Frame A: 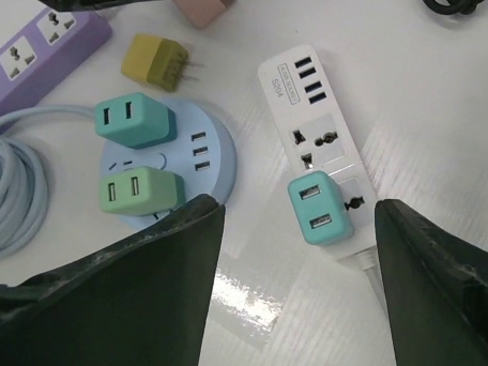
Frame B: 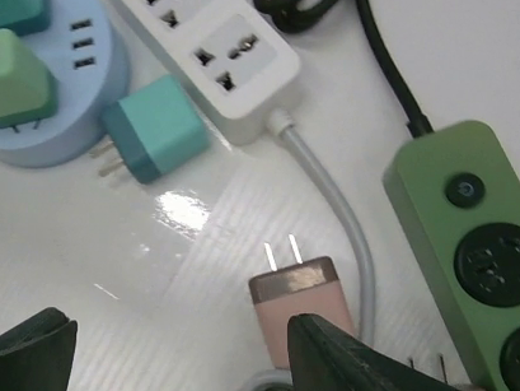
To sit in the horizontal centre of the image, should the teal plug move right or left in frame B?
right

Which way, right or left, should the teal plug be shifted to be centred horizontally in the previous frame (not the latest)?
left

